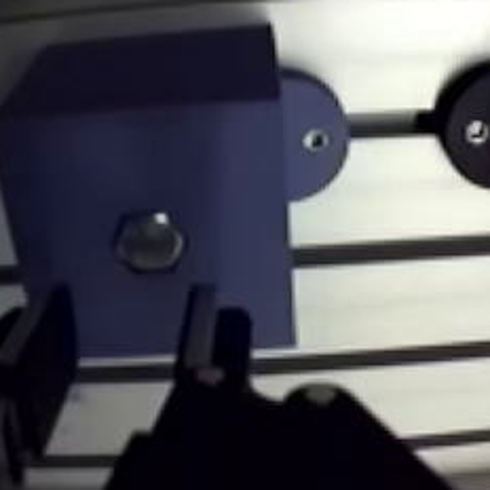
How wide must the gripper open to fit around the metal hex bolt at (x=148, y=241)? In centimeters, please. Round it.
2
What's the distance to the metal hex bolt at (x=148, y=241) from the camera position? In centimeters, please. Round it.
21
